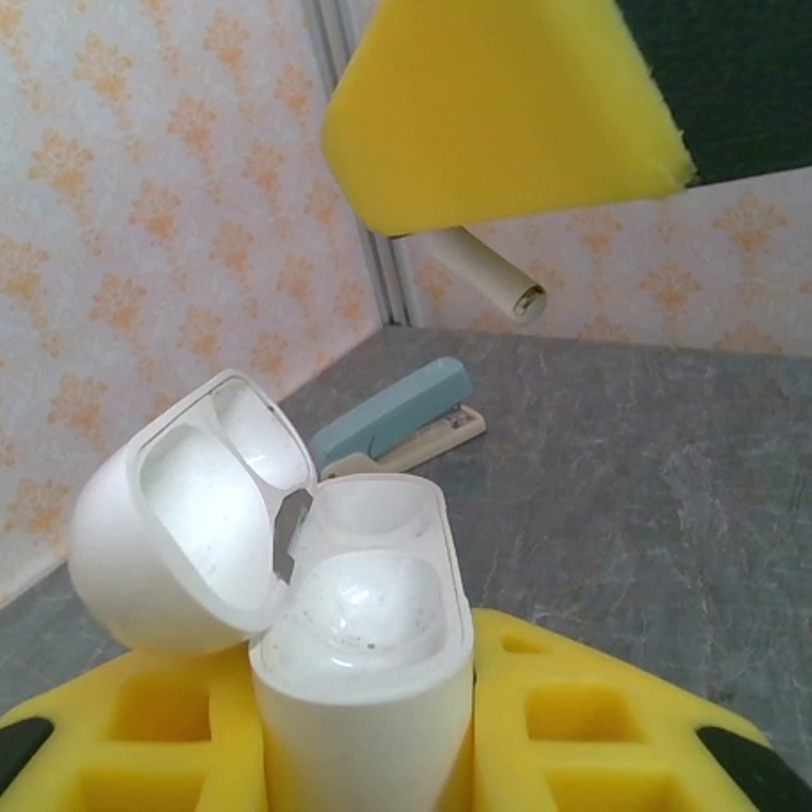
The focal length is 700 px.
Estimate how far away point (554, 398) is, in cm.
61.5
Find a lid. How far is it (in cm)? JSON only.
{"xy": [172, 520], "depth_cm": 6.3}
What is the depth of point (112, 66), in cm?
59.8
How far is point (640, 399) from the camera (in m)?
0.579
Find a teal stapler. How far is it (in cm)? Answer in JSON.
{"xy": [413, 421], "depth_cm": 56.1}
